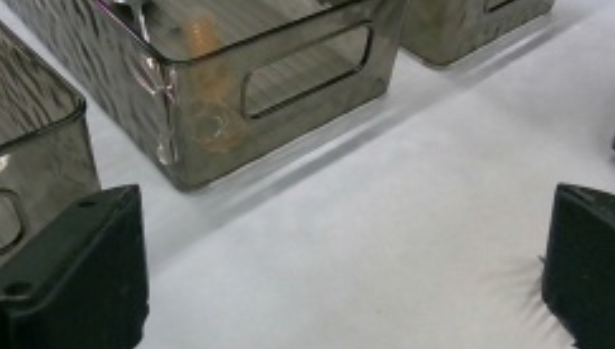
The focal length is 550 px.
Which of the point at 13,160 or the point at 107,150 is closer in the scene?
the point at 13,160

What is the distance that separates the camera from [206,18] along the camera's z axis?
34.6cm

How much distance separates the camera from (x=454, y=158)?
305 millimetres

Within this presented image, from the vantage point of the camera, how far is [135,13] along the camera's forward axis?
1.178 ft

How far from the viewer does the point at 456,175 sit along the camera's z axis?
29.4 cm

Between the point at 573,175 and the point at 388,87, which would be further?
the point at 388,87

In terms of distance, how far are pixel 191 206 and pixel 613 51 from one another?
33.0 centimetres

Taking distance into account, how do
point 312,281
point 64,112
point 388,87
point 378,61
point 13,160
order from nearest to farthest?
point 13,160, point 64,112, point 312,281, point 378,61, point 388,87

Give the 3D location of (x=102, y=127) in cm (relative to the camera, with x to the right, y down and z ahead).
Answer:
(-11.1, -2.5, 29.7)

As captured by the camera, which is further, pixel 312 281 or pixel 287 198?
pixel 287 198

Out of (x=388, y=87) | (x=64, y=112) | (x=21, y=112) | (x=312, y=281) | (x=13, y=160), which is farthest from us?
(x=388, y=87)

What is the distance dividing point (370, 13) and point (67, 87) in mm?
150

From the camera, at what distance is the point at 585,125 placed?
13.26 inches

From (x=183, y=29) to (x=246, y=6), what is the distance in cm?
5.5

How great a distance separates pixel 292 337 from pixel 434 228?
0.299ft

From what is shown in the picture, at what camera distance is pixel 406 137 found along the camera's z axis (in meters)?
0.313

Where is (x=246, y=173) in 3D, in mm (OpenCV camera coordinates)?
(-31, -1, 283)

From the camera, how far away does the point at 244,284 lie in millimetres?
235

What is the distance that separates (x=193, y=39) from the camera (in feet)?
1.099

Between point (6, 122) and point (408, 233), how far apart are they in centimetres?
21.7

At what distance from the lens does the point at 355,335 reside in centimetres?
22.3

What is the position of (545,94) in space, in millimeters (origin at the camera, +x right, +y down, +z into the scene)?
(154, -52, 356)
